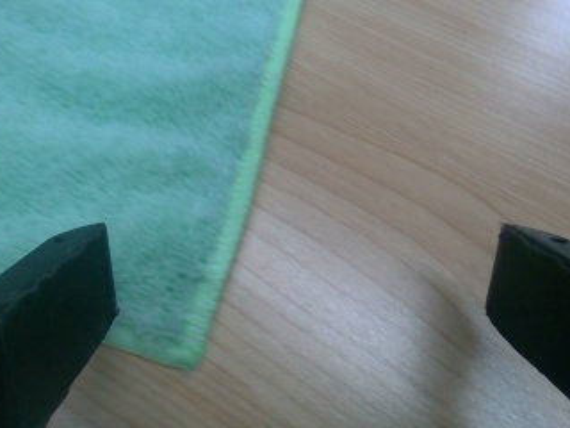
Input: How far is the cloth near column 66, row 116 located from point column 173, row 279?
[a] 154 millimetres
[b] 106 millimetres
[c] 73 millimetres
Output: c
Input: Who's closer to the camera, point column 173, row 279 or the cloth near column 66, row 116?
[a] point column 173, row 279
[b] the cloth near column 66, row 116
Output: a
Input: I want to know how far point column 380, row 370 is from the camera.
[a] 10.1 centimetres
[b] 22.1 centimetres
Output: a
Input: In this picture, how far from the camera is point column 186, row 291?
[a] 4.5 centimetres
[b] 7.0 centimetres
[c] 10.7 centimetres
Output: c
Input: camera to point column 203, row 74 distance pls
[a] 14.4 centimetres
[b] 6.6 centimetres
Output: a
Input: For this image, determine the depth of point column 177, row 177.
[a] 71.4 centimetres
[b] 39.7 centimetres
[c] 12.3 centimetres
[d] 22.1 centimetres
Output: c
